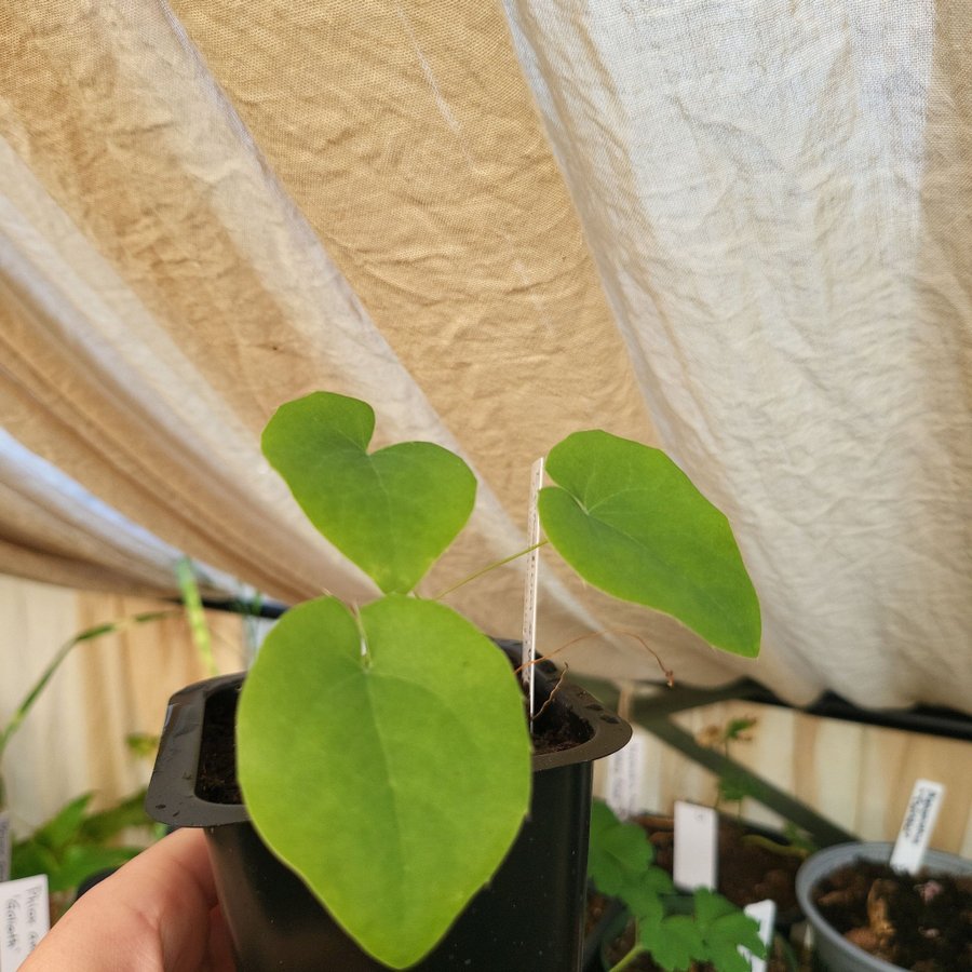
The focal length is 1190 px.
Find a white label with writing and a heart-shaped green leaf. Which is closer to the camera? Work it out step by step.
White label with writing: pixel (531, 590), depth ≈ 25.5 cm
Heart-shaped green leaf: pixel (648, 537), depth ≈ 22.4 cm
Compare the depths: 22.4 < 25.5
Answer: heart-shaped green leaf
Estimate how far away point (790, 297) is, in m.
0.29
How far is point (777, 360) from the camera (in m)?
0.30
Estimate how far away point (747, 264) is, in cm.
28.1
